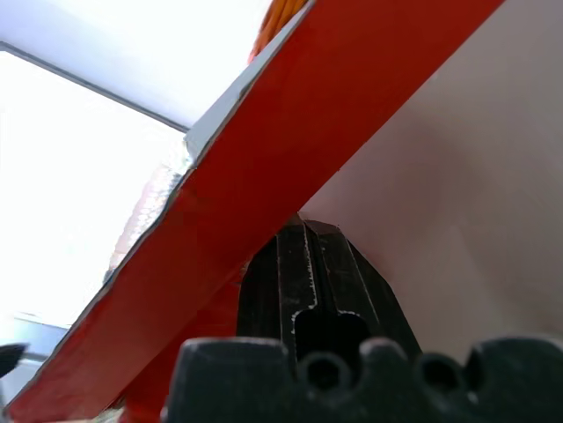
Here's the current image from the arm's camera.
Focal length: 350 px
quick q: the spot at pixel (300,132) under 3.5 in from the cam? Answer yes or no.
Yes.
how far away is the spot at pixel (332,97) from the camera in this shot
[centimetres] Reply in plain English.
The distance between the lens and the spot at pixel (332,97) is 7 cm.
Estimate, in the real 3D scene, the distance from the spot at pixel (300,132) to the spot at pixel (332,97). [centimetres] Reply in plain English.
Going straight from the spot at pixel (300,132) to the spot at pixel (332,97) covers 1 cm.
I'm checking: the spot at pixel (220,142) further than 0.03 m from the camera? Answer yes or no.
Yes.
